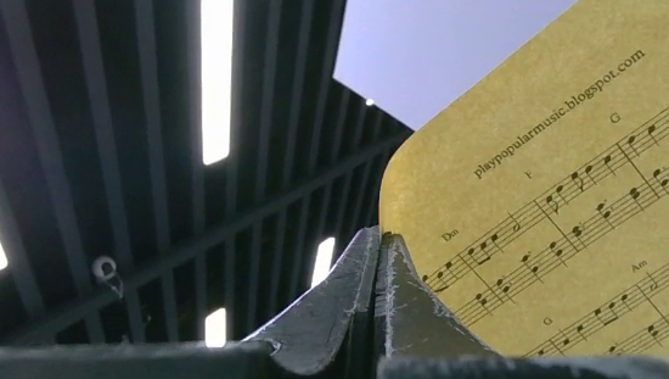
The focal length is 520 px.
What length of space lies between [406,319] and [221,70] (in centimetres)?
175.2

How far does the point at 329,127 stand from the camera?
2370 millimetres

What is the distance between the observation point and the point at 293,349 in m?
0.073

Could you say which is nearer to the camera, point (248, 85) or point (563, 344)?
point (563, 344)

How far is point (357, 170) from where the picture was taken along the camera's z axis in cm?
264.8

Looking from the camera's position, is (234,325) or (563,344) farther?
(234,325)

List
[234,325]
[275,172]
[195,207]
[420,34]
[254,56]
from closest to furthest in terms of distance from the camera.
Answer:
1. [420,34]
2. [254,56]
3. [195,207]
4. [275,172]
5. [234,325]

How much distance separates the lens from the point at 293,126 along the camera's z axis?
216.1 centimetres

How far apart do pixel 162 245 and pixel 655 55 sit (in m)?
2.039

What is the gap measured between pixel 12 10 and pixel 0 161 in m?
0.411

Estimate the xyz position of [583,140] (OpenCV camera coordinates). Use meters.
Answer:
(0.074, -0.014, 0.147)

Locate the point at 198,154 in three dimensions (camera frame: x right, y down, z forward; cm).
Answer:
(-46.3, -12.6, 190.0)

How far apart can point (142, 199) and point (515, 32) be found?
1.559 metres

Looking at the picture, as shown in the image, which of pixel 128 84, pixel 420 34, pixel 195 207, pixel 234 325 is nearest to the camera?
pixel 420 34

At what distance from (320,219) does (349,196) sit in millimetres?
199

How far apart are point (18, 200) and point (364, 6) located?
124.9cm

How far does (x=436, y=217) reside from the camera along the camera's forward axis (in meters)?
0.164

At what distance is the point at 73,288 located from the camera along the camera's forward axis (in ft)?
5.970

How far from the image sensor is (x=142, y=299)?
2.073 metres

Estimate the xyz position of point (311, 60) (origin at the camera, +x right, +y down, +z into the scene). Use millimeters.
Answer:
(-82, -500, 2026)

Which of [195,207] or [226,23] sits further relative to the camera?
[195,207]

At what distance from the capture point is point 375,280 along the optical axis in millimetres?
104

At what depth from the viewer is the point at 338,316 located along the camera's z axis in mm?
87
